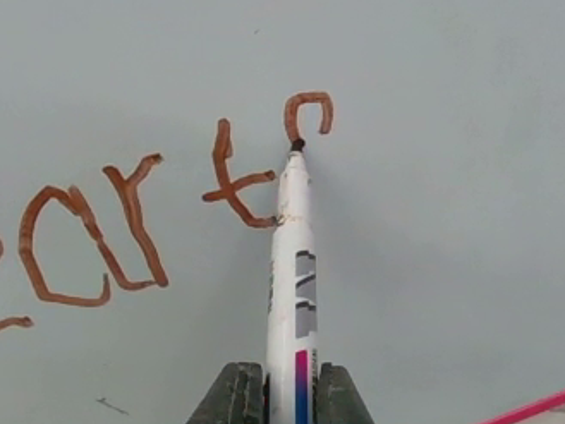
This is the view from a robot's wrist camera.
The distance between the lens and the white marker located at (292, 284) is 15.9 centimeters.
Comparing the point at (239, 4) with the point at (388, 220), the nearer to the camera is the point at (239, 4).
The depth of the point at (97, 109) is 17.9 centimeters.
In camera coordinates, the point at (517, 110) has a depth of 20.0 centimeters.
